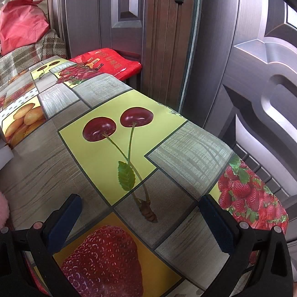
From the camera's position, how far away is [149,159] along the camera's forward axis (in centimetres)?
12.9

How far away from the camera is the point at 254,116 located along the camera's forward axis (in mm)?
286

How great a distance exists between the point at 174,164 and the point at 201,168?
0.085 feet

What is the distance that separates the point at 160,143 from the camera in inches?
5.52

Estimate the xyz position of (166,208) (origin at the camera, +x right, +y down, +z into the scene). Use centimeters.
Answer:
(1.4, 4.7, 10.4)

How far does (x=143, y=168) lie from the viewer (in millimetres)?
124

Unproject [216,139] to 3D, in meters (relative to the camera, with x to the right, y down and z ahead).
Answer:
(0.076, -0.010, 0.146)

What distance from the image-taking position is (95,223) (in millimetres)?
93

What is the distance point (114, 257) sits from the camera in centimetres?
7.8

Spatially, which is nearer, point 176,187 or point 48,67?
point 176,187

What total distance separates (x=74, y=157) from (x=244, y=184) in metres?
0.176

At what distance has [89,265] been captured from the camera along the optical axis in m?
0.070

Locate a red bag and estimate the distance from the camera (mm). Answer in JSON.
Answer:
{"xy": [108, 62], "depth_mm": 507}

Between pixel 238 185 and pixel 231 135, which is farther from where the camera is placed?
pixel 231 135

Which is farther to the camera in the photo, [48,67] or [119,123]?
[48,67]

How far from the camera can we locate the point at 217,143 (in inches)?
5.64

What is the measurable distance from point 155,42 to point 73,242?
36.3 cm

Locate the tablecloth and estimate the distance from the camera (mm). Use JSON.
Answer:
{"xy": [106, 146], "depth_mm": 138}

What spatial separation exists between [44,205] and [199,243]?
0.452ft
